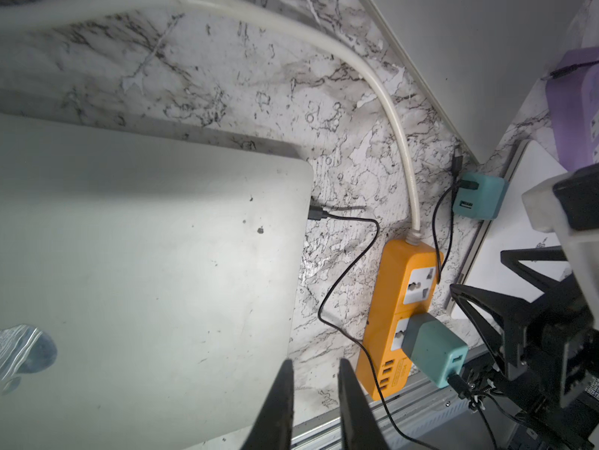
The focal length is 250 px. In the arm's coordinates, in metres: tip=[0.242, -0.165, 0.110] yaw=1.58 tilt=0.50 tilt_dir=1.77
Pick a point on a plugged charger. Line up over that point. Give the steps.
Plugged charger: pixel (433, 347)
Where the gripper would land: (248, 266)
Offset right in the picture ~ 0.139 m
Offset up in the picture ~ -0.087 m
Picture right, in the arm's axes = (cos(yaw), sin(yaw)) = (cos(1.58), sin(1.58)) = (-0.009, 1.000)
Picture up, in the arm's axes = (-sin(yaw), cos(yaw)) = (-1.000, -0.009)
Move = offset right * picture right + offset up * picture up = 0.139 * (-0.009, 1.000) + (-0.087) * (-1.000, -0.009) = (0.086, 0.140) m
Target = tip + move = (0.242, -0.165) + (0.086, 0.140) = (0.328, -0.025) m
Distance to move = sqrt(0.086**2 + 0.140**2) = 0.164 m
Lined up to begin with (within 0.02 m)? 0.164 >= 0.02, so no
